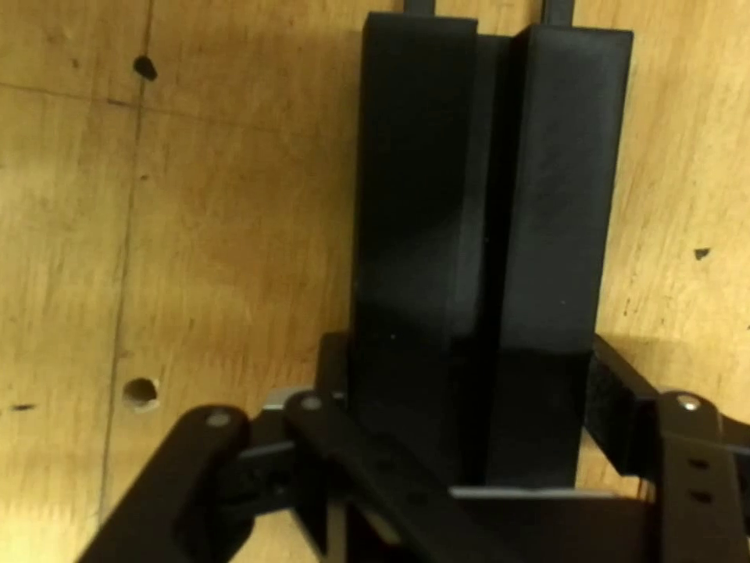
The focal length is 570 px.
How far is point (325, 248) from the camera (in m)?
0.16
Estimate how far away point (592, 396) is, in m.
0.15
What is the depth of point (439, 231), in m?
0.14
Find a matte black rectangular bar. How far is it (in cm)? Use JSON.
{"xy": [569, 61], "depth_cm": 13.2}
